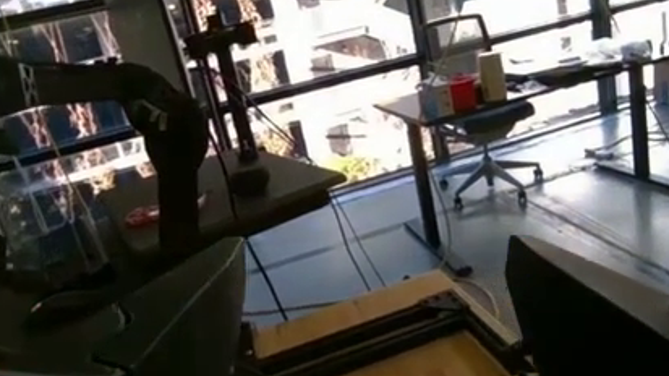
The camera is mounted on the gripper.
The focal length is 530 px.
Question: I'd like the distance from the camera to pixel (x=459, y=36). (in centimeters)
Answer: Pixel (x=459, y=36) sits about 355.2 centimeters away.

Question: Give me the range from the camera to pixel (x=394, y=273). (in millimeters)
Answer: 2704 millimeters or so.

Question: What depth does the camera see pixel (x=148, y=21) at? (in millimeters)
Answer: I'd estimate 991 millimeters.

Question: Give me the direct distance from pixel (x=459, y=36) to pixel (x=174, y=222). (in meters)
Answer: ~3.260 meters

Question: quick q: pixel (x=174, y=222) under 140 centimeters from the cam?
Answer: Yes

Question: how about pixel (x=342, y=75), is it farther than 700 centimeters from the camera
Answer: No

